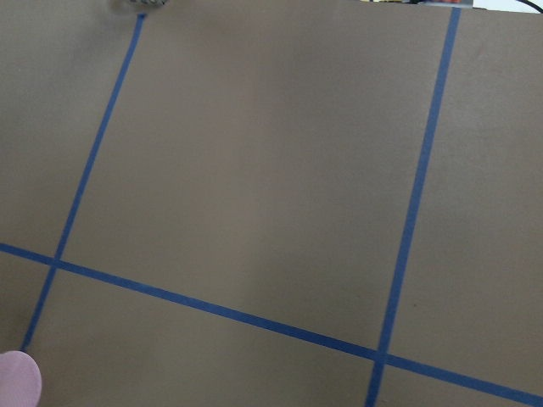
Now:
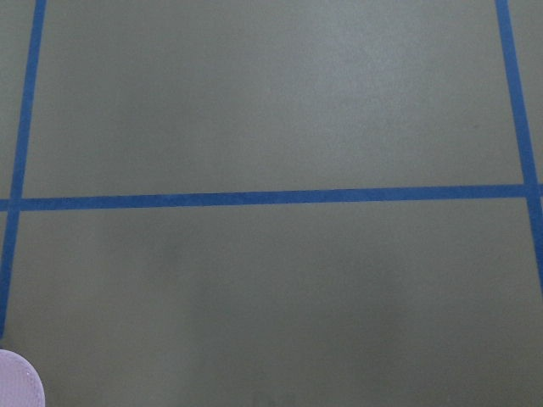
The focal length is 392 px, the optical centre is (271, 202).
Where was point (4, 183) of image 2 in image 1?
[52, 247]
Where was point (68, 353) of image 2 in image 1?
[61, 369]
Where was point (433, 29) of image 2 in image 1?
[352, 212]
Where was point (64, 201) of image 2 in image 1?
[82, 269]
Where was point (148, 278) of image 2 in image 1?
[117, 337]
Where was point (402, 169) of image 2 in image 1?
[295, 313]
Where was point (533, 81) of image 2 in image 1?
[411, 274]
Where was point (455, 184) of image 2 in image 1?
[327, 335]
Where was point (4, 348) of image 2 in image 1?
[25, 352]
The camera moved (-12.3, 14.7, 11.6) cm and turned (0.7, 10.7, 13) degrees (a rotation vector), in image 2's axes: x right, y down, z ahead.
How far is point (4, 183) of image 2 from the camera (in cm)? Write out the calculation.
Match in image 1: (52, 247)
Lens distortion: small
With the camera's turn undone = (52, 247) rotated by (-0.7, -10.7, -13) degrees = (-37, 322)
Parallax in y = 322 - 183 = 139 px
Pixels from centre = 322 - 202 = 120 px
Depth = (focal length * move down - pixels from centre * move ahead) / parallax = (392 * 14.7 - 120 * 11.6) / 139 = (5762.4 - 1392) / 139 = 4370.4 / 139 = 31.4 cm
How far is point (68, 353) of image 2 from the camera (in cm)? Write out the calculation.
Match in image 1: (61, 369)
Lens distortion: small
With the camera's turn undone = (61, 369) rotated by (-0.7, -10.7, -13) degrees = (6, 453)
Parallax in y = 453 - 353 = 100 px
Pixels from centre = 453 - 202 = 251 px
Depth = (focal length * move down - pixels from centre * move ahead) / parallax = (392 * 14.7 - 251 * 11.6) / 100 = (5762.4 - 2911.6) / 100 = 2850.8 / 100 = 28.5 cm
